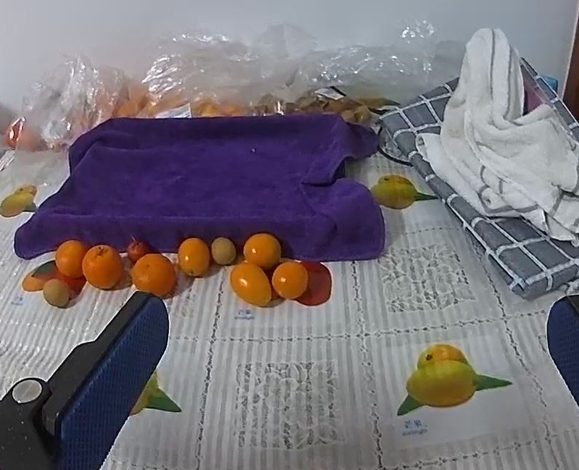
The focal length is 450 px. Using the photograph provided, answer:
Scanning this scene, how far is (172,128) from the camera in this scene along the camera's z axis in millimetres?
585

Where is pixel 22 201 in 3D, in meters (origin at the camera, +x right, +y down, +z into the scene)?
(-0.362, -0.030, 0.527)

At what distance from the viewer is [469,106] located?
45.3cm

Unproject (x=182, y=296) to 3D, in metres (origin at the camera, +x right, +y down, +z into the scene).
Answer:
(-0.100, 0.059, 0.408)

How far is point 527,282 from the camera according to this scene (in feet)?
1.136

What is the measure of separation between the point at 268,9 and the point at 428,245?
1.360ft

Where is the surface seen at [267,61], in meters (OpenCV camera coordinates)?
(-0.035, -0.236, 0.584)

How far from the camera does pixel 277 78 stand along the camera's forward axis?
0.585 meters

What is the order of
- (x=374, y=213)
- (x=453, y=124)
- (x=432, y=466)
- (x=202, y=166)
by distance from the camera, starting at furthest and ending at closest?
(x=202, y=166) → (x=453, y=124) → (x=374, y=213) → (x=432, y=466)

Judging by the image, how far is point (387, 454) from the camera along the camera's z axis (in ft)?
0.924

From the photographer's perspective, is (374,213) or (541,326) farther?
(374,213)

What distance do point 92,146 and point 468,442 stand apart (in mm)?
534

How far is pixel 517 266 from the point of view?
361 mm

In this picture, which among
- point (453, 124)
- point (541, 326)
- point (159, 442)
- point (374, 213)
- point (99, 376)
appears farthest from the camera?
point (453, 124)

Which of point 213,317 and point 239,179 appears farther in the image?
point 239,179

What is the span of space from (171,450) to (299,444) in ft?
0.307

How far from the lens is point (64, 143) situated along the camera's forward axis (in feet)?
1.960

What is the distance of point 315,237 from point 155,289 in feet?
0.513

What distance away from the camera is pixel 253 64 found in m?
0.589

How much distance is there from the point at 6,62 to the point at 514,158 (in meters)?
0.839

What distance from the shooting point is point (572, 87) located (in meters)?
0.616

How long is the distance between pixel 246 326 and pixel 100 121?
15.91 inches

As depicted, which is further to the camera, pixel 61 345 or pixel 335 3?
pixel 335 3
